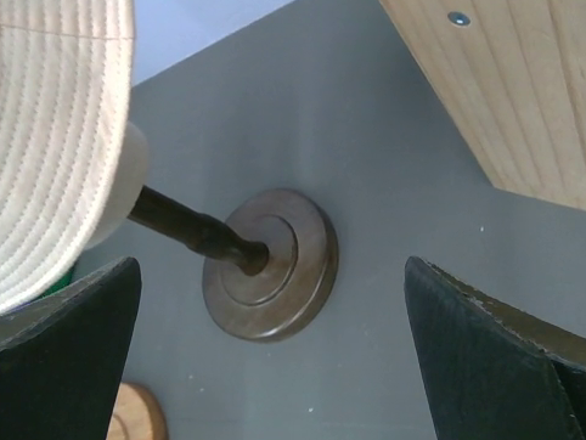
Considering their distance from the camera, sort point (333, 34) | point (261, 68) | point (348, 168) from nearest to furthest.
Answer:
point (348, 168) < point (333, 34) < point (261, 68)

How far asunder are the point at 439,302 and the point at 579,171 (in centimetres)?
22.4

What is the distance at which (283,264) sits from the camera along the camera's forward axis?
0.445m

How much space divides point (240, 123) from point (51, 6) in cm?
40.4

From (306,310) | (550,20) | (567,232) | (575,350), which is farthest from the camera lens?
(306,310)

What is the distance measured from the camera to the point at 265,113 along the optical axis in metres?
0.574

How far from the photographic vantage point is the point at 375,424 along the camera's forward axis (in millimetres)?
372

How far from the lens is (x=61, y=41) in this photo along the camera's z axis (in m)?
0.198

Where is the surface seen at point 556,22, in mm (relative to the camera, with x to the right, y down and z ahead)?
(101, -76, 181)

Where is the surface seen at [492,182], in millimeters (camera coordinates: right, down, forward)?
(158, -29, 377)

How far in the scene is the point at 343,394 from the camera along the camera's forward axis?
0.395 metres

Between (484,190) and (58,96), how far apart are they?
319 millimetres

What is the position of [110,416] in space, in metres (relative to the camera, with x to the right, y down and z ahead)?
(-0.048, 0.051, 0.124)

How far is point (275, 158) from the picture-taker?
0.537 m

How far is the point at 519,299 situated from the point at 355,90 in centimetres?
27.0

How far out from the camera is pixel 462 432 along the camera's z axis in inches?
4.18

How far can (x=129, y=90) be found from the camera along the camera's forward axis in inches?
8.37

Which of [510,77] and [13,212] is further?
[510,77]

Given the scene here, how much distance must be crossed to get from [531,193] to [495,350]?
0.308 m

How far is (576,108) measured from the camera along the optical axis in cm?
22.8

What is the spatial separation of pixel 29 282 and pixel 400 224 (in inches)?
11.54

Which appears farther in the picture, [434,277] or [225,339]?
[225,339]

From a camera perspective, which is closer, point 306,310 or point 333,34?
point 306,310
